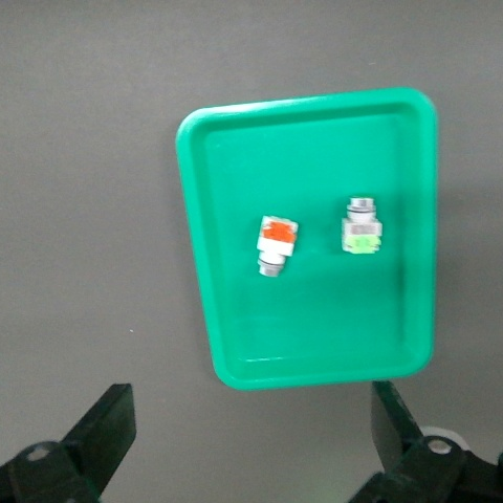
Q: At which pixel can you see a green tray, and how far away, in cm?
A: [308, 352], 51.6 cm
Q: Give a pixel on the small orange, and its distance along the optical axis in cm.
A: I can't spot any small orange.
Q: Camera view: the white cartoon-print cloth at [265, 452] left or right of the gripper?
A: I can't see the white cartoon-print cloth here.
